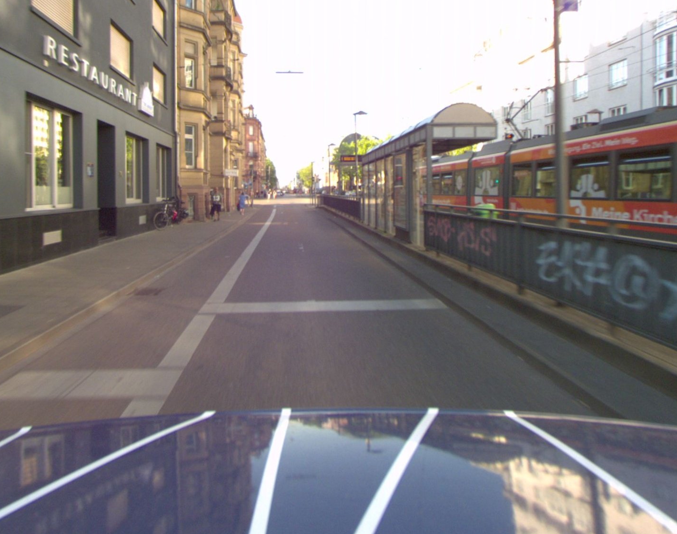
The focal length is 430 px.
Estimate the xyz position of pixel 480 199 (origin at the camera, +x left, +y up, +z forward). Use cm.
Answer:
(-594, 300, 1924)

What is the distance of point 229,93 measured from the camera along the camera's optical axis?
30.9m

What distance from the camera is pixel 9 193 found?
6965mm

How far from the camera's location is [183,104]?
18.7 m

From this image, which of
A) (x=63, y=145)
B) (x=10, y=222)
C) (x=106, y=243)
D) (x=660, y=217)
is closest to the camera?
(x=10, y=222)

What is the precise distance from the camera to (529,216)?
1544 centimetres

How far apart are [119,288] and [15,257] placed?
216cm

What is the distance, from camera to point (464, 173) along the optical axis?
2068 cm

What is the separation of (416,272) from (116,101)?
982 centimetres

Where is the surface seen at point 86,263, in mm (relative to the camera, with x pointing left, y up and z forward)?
(5569, 42, 9043)

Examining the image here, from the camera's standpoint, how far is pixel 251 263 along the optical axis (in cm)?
996

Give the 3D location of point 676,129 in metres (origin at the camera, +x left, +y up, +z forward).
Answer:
(-7.11, 3.00, 9.83)

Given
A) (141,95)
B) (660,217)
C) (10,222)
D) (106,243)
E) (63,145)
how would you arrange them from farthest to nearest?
(141,95)
(106,243)
(660,217)
(63,145)
(10,222)

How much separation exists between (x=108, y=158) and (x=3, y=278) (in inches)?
218

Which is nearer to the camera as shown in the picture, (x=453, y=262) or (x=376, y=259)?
(x=453, y=262)

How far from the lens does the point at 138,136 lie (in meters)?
13.5

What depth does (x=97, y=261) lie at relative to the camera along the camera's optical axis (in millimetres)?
9365

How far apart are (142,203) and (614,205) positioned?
14.3 metres

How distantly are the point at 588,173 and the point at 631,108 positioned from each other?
61.2 feet

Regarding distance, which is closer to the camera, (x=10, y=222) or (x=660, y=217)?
(x=10, y=222)

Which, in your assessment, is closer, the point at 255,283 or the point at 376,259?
the point at 255,283

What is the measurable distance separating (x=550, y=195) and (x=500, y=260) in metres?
1.18

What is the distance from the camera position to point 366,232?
14.7 m
